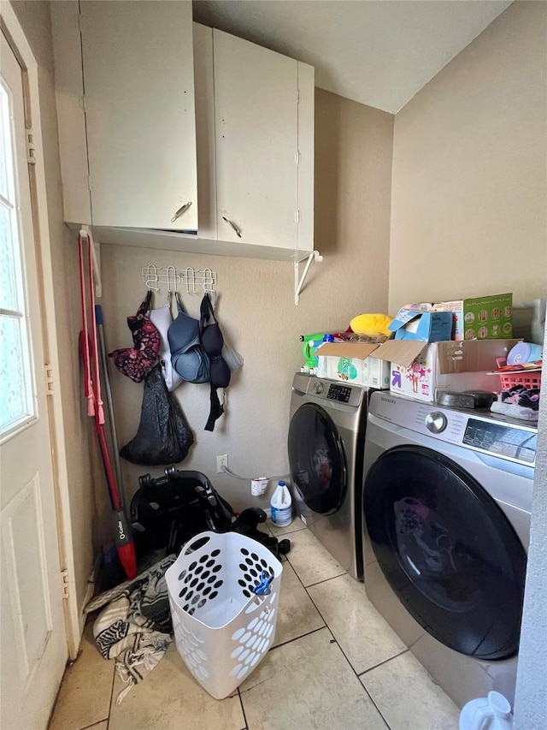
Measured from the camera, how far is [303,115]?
1364mm

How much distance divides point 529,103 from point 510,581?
176 centimetres

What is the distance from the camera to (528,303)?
1172 mm

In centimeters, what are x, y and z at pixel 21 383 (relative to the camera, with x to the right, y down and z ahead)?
(-73, 5, 81)

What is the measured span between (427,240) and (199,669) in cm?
220

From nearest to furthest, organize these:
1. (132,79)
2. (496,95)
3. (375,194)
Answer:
(132,79) < (496,95) < (375,194)

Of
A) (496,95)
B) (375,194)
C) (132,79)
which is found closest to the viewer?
(132,79)

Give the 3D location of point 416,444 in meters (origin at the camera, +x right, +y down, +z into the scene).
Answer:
(0.43, 0.24, 0.85)

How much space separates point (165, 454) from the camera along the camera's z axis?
1.45 m

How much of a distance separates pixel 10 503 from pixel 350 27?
222 centimetres

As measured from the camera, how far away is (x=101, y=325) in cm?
128

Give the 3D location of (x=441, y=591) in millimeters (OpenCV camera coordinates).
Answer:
(481, 649, 806)

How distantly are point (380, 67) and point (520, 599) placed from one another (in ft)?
7.49

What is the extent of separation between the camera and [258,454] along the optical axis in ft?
5.70

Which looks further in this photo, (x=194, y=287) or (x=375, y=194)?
(x=375, y=194)

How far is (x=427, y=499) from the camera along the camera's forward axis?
0.81m

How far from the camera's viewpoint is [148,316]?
140cm

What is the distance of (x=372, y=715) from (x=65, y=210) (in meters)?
1.96

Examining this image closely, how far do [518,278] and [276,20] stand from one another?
158 cm

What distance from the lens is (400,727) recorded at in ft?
2.66

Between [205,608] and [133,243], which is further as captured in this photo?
[133,243]

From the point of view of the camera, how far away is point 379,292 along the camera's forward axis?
1.96 m
